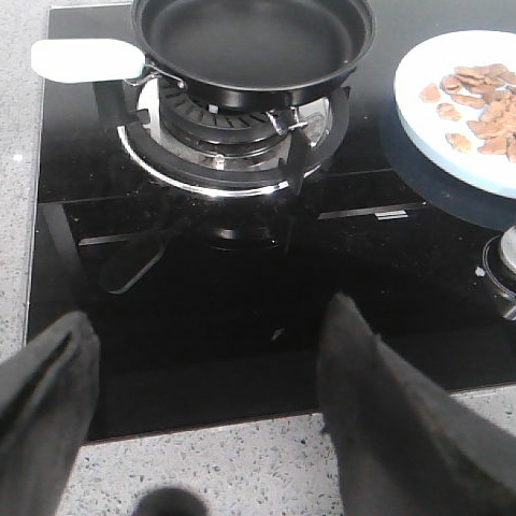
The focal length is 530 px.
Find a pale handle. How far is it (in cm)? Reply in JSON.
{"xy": [71, 61], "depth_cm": 28.2}
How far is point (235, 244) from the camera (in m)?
0.354
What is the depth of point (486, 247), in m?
0.357
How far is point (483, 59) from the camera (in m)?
0.460
